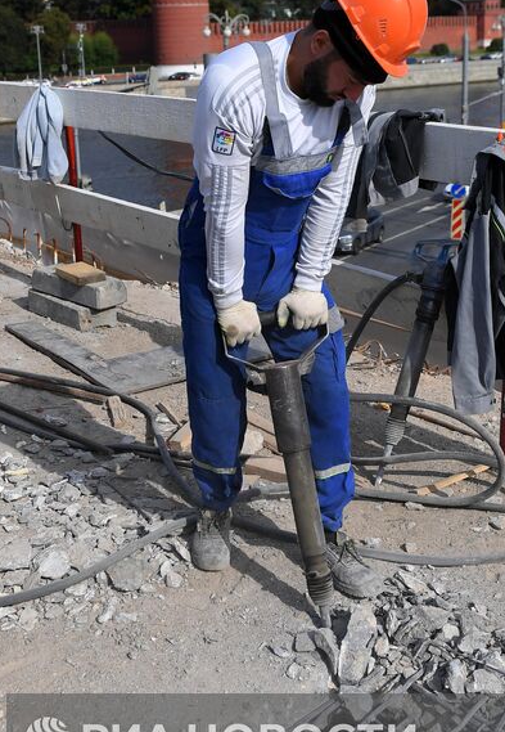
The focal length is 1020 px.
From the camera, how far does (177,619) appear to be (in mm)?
3117

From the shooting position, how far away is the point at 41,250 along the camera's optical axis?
7948mm

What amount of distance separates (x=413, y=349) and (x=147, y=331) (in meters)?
2.24

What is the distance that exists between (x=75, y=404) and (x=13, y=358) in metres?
0.78

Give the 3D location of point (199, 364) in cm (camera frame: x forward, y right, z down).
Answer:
(316, -16, -1)

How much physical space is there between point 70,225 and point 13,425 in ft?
10.4

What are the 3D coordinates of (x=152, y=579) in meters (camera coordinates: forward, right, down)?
(3.33, -0.32, 0.67)

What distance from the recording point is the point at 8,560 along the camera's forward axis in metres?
3.37

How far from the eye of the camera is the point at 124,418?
4.57m

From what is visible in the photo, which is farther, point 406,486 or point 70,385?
point 70,385

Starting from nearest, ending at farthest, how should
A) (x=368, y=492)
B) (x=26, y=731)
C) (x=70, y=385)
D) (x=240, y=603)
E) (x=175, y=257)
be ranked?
(x=26, y=731), (x=240, y=603), (x=368, y=492), (x=70, y=385), (x=175, y=257)

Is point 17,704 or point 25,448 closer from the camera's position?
point 17,704

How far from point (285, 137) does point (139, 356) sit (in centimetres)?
251

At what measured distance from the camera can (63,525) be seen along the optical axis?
363 cm

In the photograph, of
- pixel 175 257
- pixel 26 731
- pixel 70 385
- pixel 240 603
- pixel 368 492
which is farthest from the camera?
pixel 175 257

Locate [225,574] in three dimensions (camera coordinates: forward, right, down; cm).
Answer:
(336, -9, 67)

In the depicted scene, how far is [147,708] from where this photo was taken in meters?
2.77

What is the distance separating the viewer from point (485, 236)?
3525mm

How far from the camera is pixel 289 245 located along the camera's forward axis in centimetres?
312

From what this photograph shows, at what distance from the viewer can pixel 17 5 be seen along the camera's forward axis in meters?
76.8

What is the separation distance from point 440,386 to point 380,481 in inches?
44.5

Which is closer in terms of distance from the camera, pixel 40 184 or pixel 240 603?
pixel 240 603

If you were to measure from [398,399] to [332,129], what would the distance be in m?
1.32
